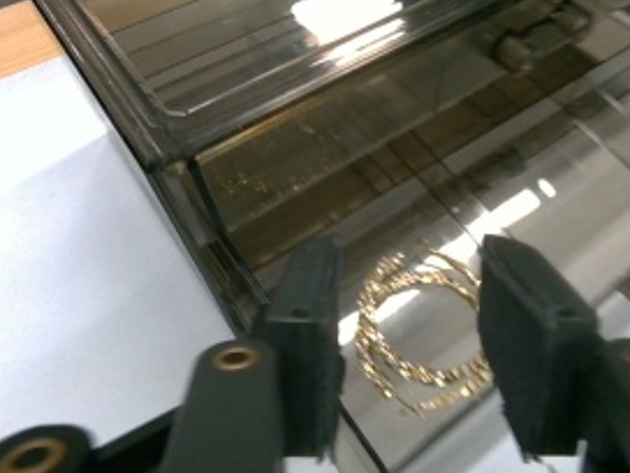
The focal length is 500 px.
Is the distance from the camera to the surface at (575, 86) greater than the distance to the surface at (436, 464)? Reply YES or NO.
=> YES
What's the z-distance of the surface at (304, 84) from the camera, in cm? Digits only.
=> 11.5
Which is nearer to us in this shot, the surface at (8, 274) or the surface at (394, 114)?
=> surface at (394, 114)
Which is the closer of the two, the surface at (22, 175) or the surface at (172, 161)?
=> surface at (172, 161)
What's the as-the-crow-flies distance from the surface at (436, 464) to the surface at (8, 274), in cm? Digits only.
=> 18.4
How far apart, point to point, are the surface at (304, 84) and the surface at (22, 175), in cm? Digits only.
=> 18.3
